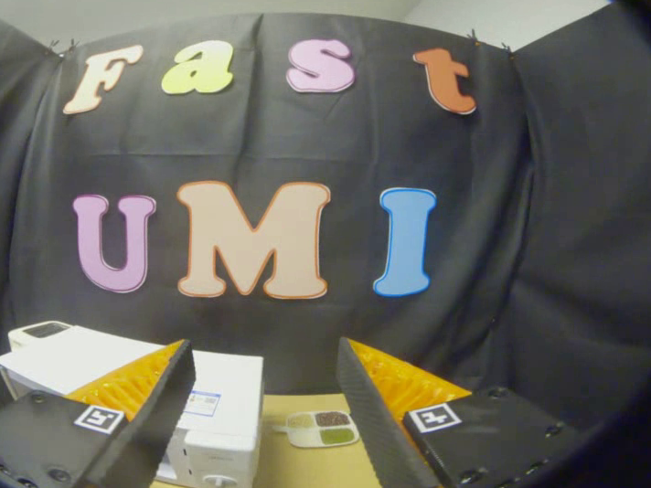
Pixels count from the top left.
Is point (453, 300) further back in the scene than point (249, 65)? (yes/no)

yes

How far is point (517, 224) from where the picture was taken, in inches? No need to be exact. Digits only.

30

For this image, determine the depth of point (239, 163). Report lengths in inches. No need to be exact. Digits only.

25

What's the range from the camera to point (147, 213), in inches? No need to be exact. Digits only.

24

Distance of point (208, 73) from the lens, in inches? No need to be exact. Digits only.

24

